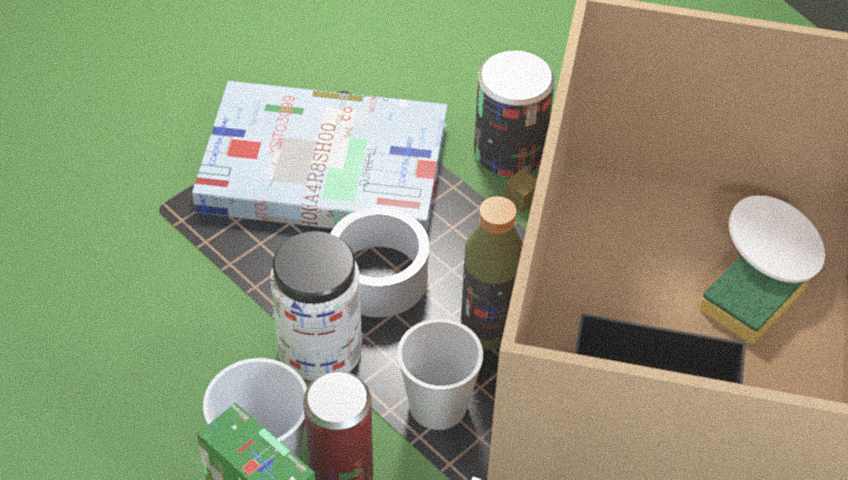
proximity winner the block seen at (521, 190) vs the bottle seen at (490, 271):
the bottle
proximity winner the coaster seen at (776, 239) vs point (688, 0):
the coaster seen at (776, 239)
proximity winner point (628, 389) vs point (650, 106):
point (628, 389)
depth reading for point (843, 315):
131 centimeters
